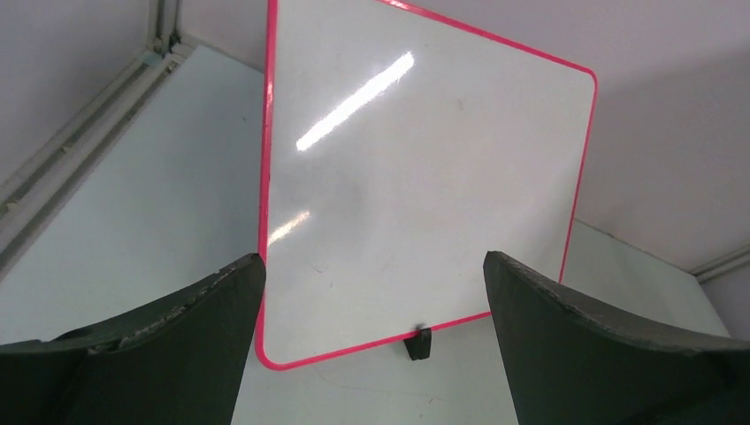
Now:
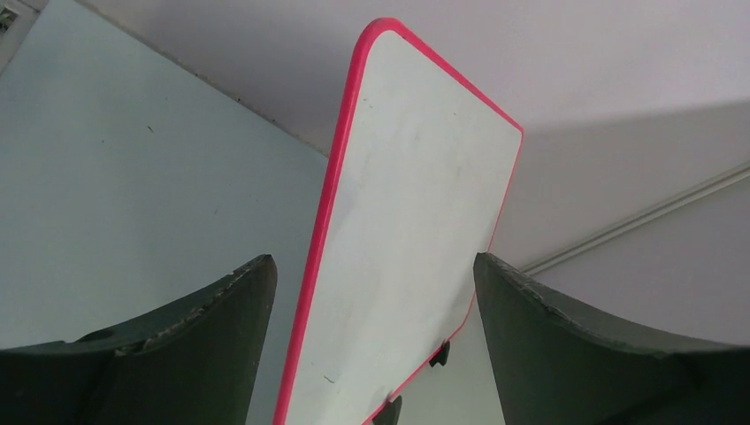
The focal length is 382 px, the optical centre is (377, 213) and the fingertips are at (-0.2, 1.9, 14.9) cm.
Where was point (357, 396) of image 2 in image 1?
[364, 303]
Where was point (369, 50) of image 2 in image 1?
[276, 4]
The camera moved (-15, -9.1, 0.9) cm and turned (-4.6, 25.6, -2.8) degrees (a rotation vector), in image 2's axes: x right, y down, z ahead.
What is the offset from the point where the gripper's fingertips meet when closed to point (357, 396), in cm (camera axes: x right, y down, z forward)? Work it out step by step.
Same point in image 1: (364, 303)
Lens distortion: small
Corrected for the turn = (364, 303) rotated by (4.6, -25.6, 2.8) degrees = (175, 275)
Disparity in x = 175 - 357 = -182 px
Pixels from centre = 175 - 377 = -202 px
Depth = (focal length * move right - pixels from centre * move ahead) / disparity = (382 * (-15) - (-202) * 0.9) / (-182) = (-5730 - (-181.8)) / (-182) = -5548.2 / (-182) = 30.5 cm
Right of the camera = (x - centre x) * depth / focal length = (357 - 377) * 30.5 / 382 = -1.6 cm
Down from the camera = (y - centre y) * depth / focal length = (396 - 213) * 30.5 / 382 = 14.6 cm
Offset = (right, down, depth) - fingertips = (-1.6, 14.6, 30.5) - (-0.2, 1.9, 14.9) = (-1.4, 12.7, 15.6) cm
Would closing now pinch that exact spot? no
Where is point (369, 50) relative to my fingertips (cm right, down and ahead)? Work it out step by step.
Same point in image 1: (276, 4)
Lens distortion: small
Corrected for the turn = (276, 4) rotated by (4.6, -25.6, 2.8) degrees = (54, -114)
Disparity in x = 54 - 369 = -315 px
Pixels from centre = 54 - 377 = -323 px
Depth = (focal length * move right - pixels from centre * move ahead) / disparity = (382 * (-15) - (-323) * 0.9) / (-315) = (-5730 - (-290.7)) / (-315) = -5439.3 / (-315) = 17.3 cm
Right of the camera = (x - centre x) * depth / focal length = (369 - 377) * 17.3 / 382 = -0.4 cm
Down from the camera = (y - centre y) * depth / focal length = (50 - 213) * 17.3 / 382 = -7.4 cm
Offset = (right, down, depth) - fingertips = (-0.4, -7.4, 17.3) - (-0.2, 1.9, 14.9) = (-0.2, -9.3, 2.4) cm
Would closing now pinch that exact spot? no
